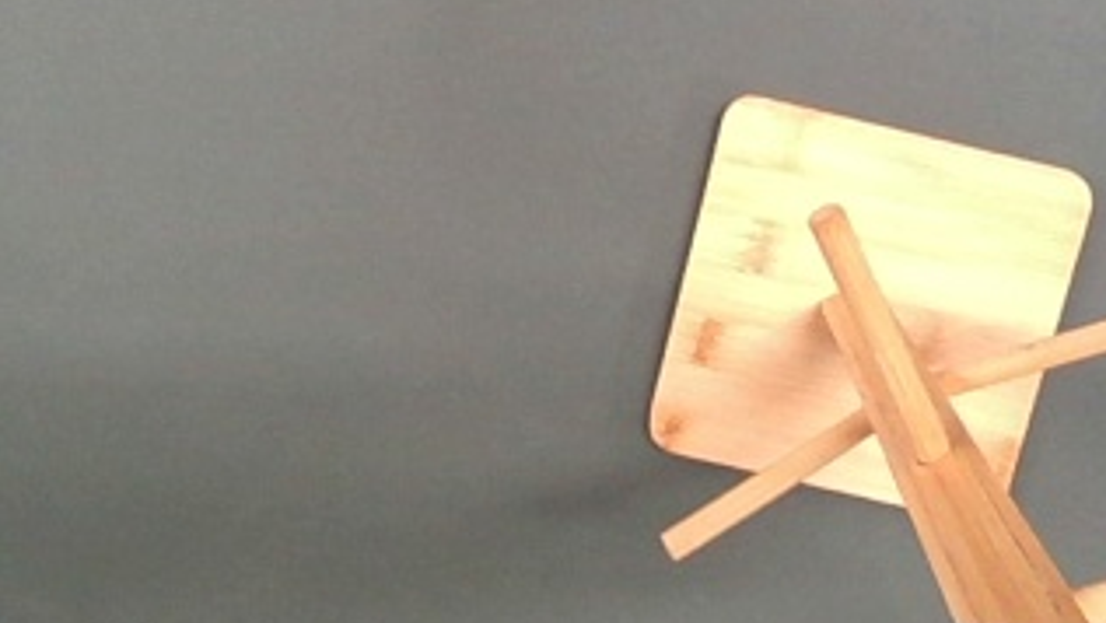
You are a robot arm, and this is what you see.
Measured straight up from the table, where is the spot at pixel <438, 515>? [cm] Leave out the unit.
0
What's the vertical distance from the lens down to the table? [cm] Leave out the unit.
59
